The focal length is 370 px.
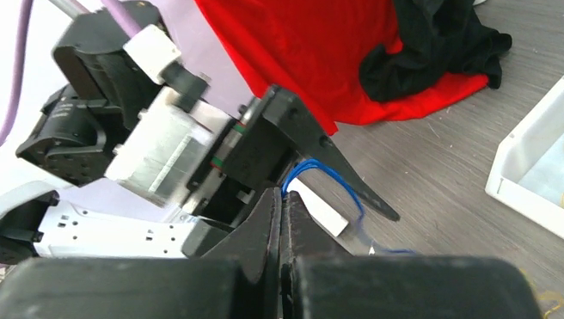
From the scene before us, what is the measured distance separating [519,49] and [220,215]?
0.540 m

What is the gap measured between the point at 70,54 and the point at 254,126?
122 millimetres

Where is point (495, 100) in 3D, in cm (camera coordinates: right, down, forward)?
(30.9, -8.6, 52.8)

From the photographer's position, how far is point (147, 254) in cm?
46.5

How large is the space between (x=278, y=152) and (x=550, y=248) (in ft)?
1.145

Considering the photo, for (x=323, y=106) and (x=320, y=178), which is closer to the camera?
(x=323, y=106)

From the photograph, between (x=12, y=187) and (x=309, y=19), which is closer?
(x=12, y=187)

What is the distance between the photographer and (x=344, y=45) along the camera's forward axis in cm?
58.9

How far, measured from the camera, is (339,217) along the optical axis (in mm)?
554

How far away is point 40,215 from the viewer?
1.476 ft

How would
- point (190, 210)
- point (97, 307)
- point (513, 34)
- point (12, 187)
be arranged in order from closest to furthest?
point (97, 307) → point (190, 210) → point (12, 187) → point (513, 34)

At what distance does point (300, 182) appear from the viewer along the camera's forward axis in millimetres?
641

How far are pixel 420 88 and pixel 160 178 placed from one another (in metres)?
0.520

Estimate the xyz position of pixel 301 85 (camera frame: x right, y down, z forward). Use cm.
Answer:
(2.8, -10.5, 52.8)

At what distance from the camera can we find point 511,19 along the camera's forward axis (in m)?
0.585

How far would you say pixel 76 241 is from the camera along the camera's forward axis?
448 millimetres

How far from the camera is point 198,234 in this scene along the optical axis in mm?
206

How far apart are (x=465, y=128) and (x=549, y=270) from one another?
218mm

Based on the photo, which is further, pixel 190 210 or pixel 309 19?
pixel 309 19

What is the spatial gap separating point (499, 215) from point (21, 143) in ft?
1.654

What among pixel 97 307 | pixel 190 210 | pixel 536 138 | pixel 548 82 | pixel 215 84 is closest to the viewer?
pixel 97 307

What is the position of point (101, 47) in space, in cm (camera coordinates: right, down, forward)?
(-10.3, -6.4, 21.2)

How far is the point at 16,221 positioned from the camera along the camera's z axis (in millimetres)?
429
